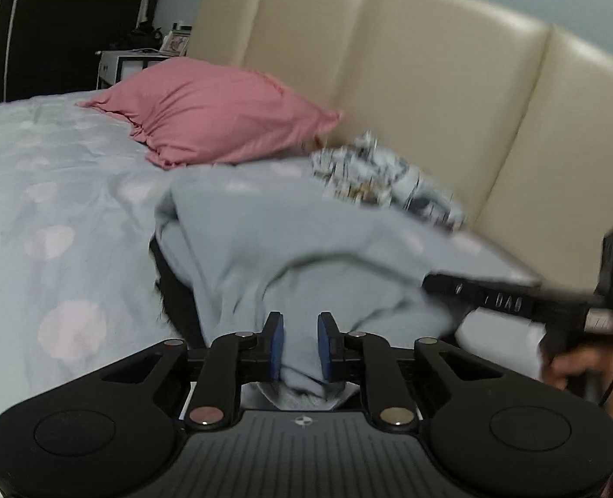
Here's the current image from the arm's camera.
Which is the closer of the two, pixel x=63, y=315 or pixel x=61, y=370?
Pixel x=61, y=370
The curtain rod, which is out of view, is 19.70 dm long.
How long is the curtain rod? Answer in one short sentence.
The curtain rod is 19.70 dm long.
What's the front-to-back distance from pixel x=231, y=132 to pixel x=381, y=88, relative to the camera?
11.6 centimetres
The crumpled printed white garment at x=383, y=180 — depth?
65.6 centimetres
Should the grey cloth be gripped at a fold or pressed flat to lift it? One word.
Fold
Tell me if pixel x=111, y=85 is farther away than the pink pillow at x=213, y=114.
Yes
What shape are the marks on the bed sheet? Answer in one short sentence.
The marks are round dots.
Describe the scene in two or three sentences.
A black gripper reaches over a bed with a pale dotted sheet, where a crumpled light grey cloth lies in front of it. A cushion and a bunched patterned cloth lie further back, beside a padded panel. Another dark gripper-like device comes in from the right.
